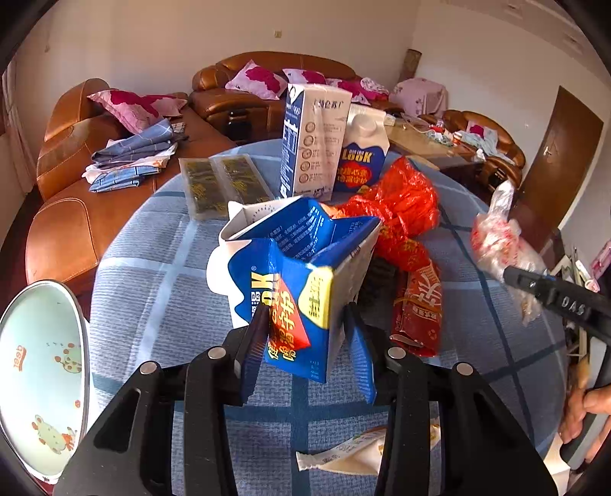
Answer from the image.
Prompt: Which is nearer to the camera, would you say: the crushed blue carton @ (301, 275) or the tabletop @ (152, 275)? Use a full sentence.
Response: Of the crushed blue carton @ (301, 275) and the tabletop @ (152, 275), nearest the camera position is the crushed blue carton.

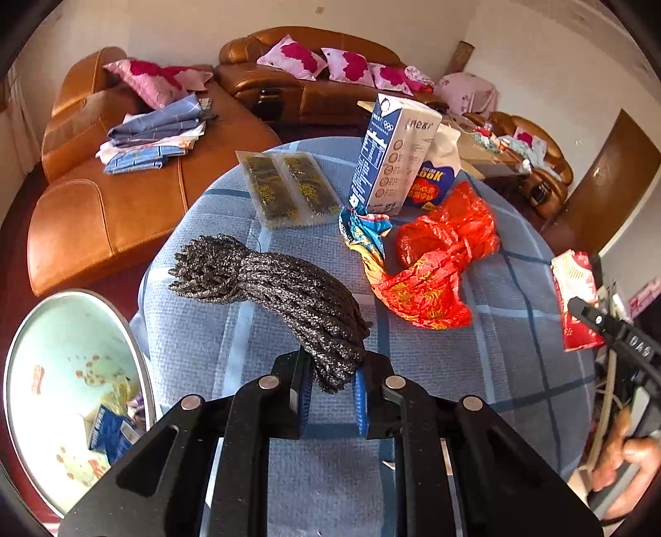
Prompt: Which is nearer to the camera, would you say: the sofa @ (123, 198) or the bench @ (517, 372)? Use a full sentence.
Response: Of the sofa @ (123, 198) and the bench @ (517, 372), nearest the camera position is the bench.

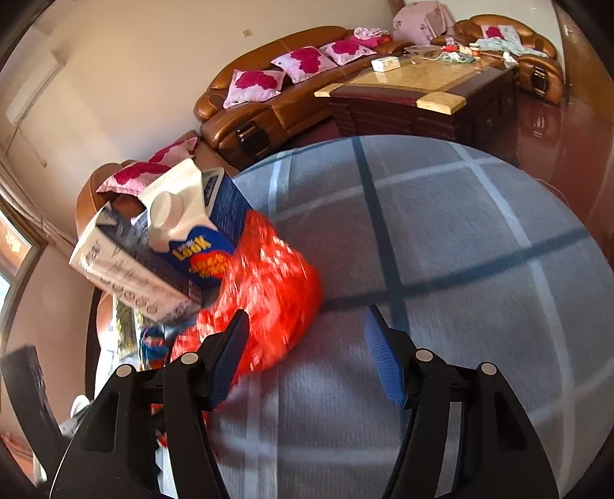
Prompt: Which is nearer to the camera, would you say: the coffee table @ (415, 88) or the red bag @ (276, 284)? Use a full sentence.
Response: Of the coffee table @ (415, 88) and the red bag @ (276, 284), nearest the camera position is the red bag.

